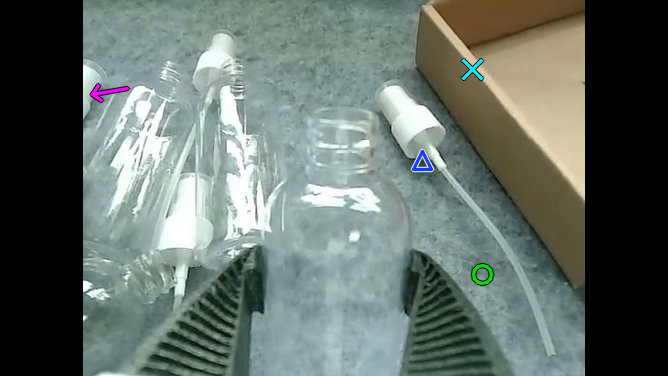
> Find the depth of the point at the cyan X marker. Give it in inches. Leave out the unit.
7.6
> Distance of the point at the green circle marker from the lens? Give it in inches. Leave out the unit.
7.3
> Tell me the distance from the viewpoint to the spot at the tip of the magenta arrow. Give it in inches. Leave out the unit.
9.5
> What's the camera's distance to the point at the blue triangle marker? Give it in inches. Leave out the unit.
8.5
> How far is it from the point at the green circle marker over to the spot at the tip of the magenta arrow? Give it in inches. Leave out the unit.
9.2
